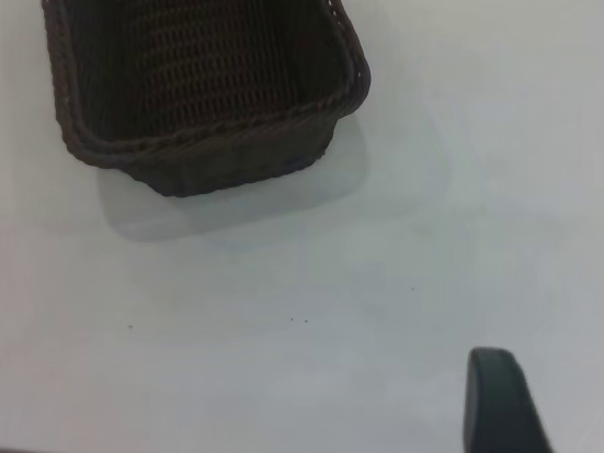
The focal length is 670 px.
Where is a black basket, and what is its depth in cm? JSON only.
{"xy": [197, 70], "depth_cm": 54.8}
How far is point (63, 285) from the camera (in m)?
0.463
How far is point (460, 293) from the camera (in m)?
0.470
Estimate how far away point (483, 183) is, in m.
0.518
